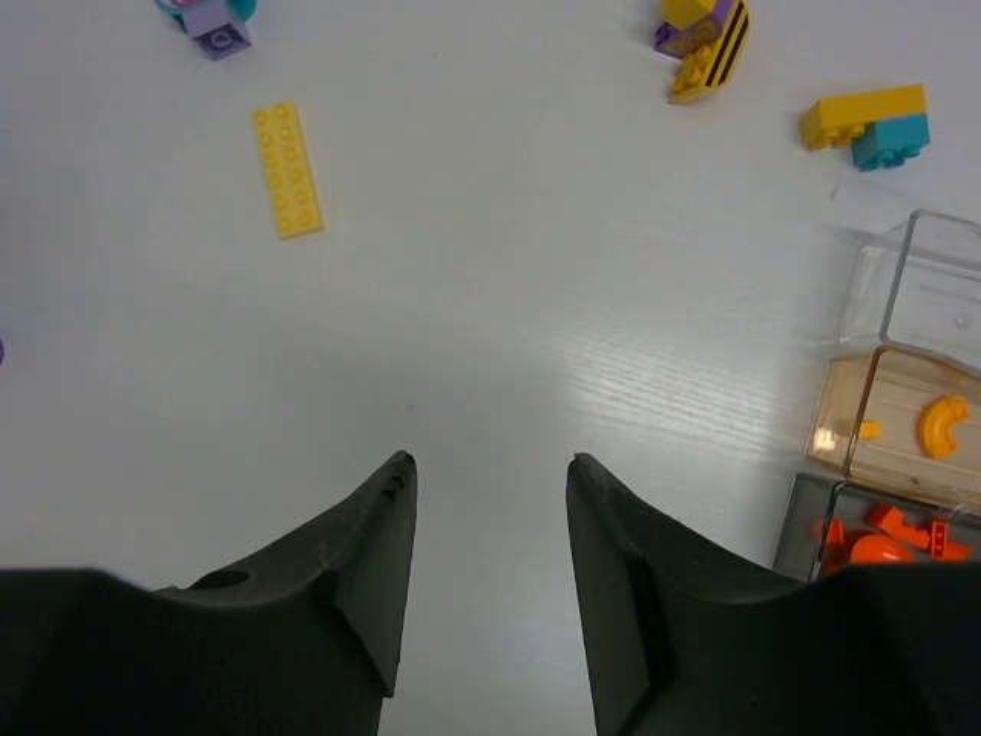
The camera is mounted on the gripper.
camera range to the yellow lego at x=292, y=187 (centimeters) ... 43
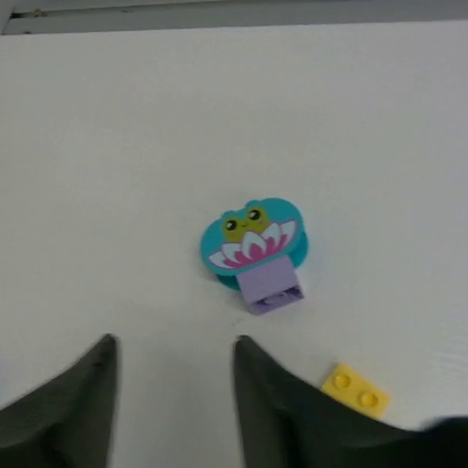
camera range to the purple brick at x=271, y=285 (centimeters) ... 25
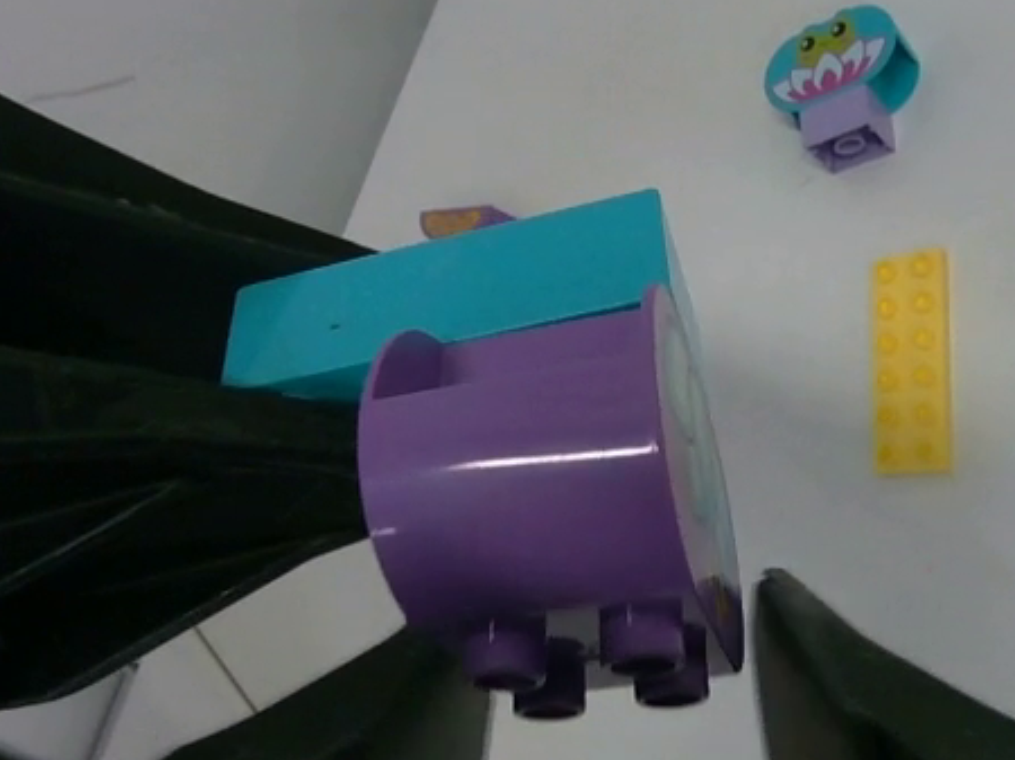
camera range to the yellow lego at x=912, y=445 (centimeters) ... 37
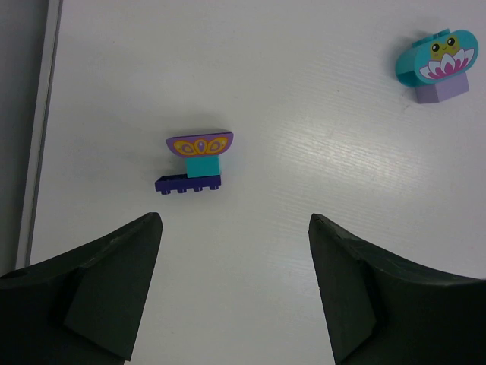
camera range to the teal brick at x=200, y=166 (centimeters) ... 28
